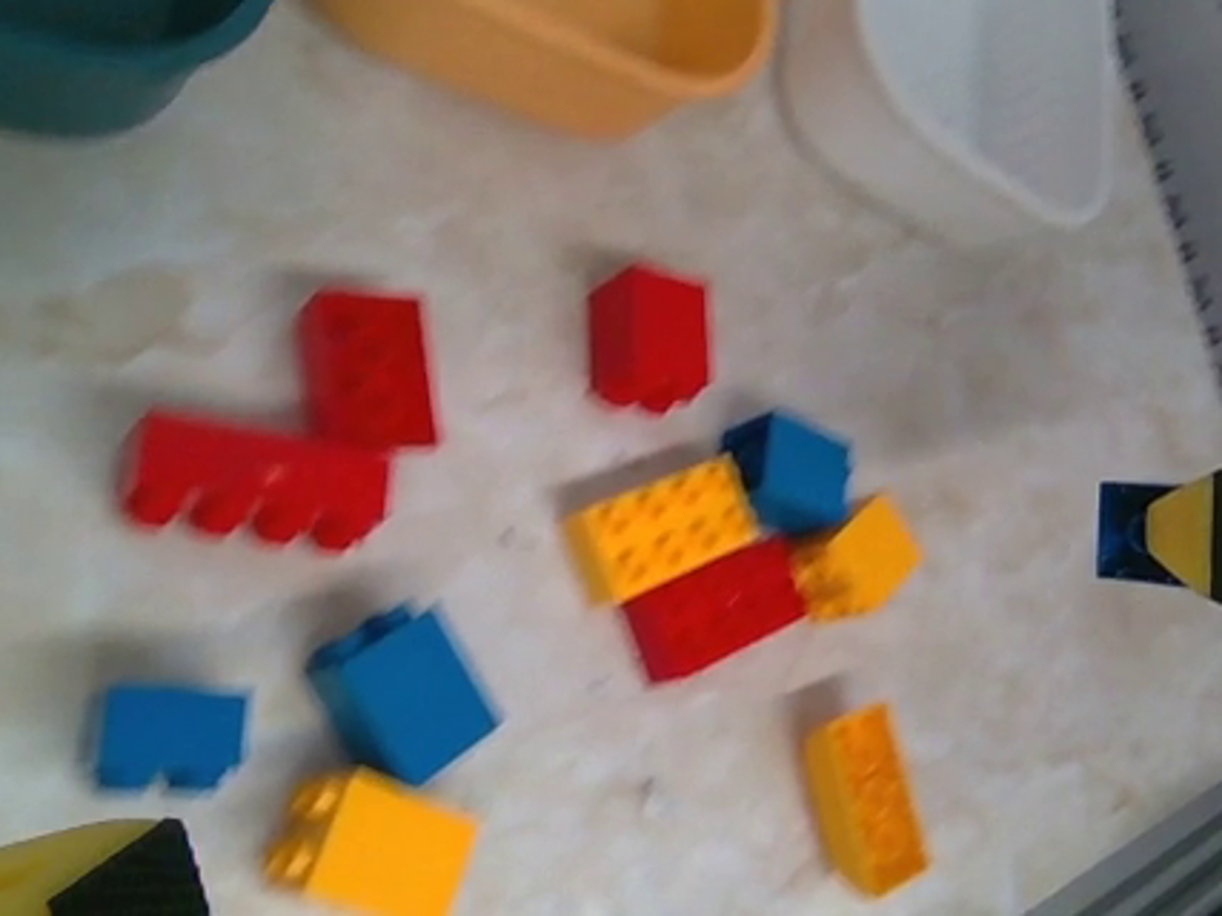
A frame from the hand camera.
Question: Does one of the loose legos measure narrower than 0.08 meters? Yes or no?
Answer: yes

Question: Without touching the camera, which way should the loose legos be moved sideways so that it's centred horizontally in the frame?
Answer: right

